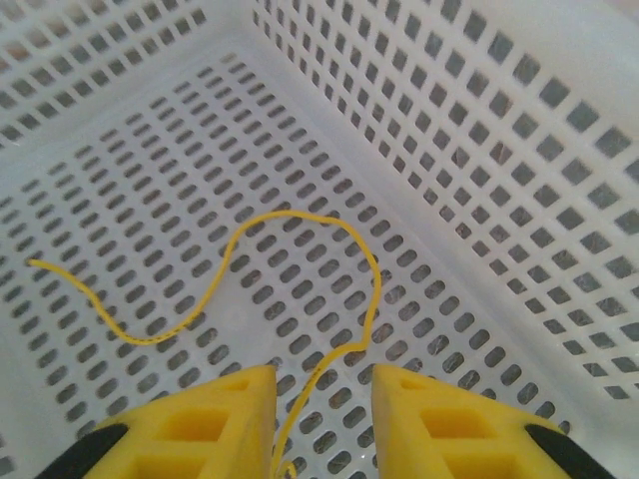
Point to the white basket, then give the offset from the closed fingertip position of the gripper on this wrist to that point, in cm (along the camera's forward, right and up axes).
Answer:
[499, 140], offset (3.9, 6.0, 6.8)

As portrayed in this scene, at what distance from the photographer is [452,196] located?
16.3cm

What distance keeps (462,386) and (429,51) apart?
134mm

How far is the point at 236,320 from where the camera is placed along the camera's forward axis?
17.7 cm

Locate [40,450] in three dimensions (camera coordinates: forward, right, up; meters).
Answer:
(0.161, -0.117, -0.089)

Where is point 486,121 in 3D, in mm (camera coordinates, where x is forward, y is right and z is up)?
(132, 56, 39)

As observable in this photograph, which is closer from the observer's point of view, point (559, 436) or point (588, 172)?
point (559, 436)

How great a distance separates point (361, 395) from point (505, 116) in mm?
122

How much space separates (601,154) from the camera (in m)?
0.109

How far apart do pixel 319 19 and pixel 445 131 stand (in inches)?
3.03

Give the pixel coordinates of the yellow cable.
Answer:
[292,213]

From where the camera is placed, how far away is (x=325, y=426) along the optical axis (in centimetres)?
16.2

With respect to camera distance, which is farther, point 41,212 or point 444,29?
point 41,212

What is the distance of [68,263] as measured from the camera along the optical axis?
0.619ft

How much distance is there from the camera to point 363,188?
0.193 meters

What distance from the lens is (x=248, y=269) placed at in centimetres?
18.4

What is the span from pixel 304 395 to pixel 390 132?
120mm

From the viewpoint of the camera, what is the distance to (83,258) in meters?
0.189

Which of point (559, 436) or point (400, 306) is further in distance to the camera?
point (400, 306)
